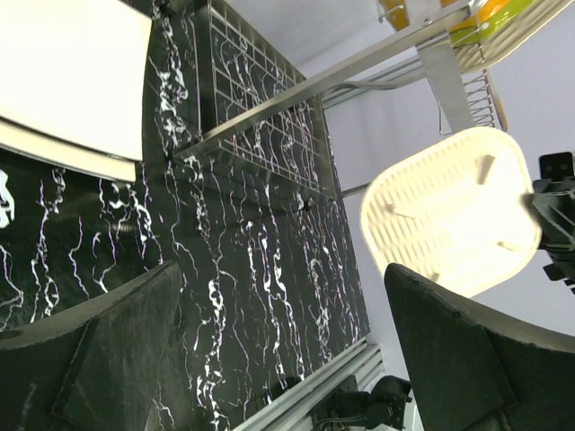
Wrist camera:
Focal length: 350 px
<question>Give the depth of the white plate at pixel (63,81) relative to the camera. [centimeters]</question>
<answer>Approximately 35.3 cm.</answer>
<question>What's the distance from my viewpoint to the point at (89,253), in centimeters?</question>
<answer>It's about 36.4 cm away.</answer>
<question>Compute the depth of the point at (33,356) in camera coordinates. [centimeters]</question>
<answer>Roughly 6.1 cm from the viewpoint.</answer>
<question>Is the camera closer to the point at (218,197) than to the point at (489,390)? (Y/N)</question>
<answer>N</answer>
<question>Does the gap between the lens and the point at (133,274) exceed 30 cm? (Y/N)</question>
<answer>Y</answer>
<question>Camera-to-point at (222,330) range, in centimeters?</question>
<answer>49.9 cm from the camera.</answer>
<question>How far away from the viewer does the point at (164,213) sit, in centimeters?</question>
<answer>Close to 46.1 cm.</answer>
